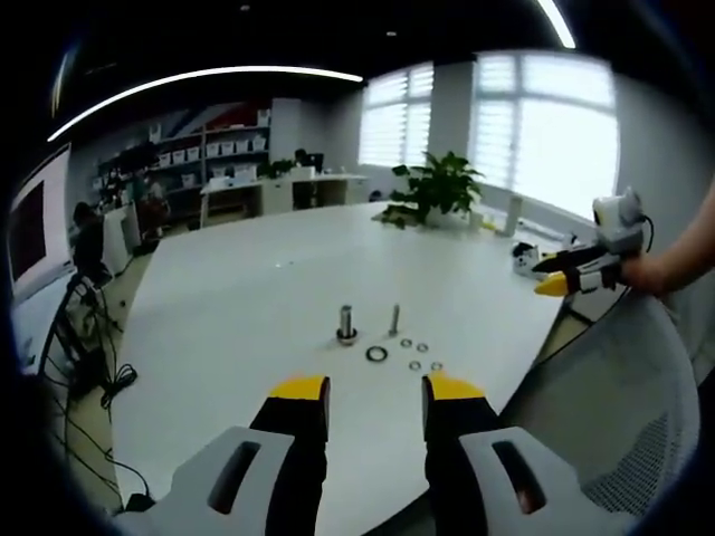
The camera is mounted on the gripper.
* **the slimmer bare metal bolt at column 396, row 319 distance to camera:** 0.39 m
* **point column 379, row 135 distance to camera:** 3.68 m
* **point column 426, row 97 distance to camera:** 2.68 m
